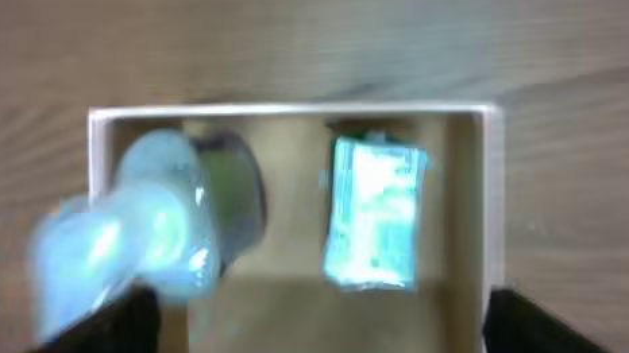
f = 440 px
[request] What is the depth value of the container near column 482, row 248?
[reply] 19.9 centimeters
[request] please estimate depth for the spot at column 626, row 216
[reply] 27.9 centimeters
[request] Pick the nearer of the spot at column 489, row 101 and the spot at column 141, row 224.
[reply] the spot at column 141, row 224
